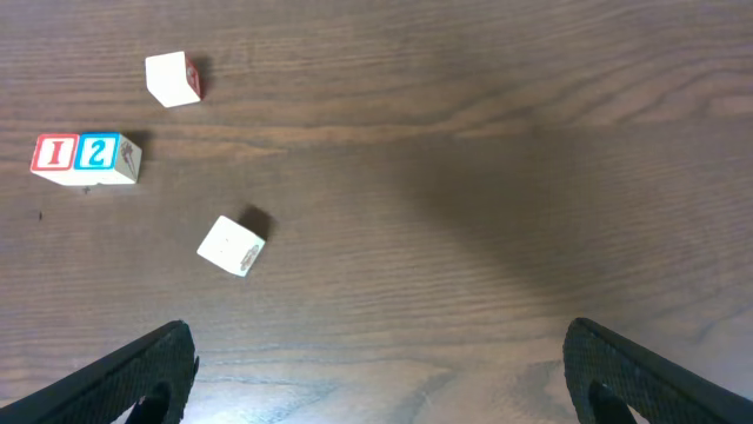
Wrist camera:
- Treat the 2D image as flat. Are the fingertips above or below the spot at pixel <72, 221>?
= Below
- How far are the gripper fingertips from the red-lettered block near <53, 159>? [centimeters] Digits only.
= 30.4
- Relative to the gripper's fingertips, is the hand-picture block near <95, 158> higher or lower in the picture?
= Higher
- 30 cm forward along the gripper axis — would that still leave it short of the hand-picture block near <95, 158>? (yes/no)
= No
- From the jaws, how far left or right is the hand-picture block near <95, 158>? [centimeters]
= 20.4 left
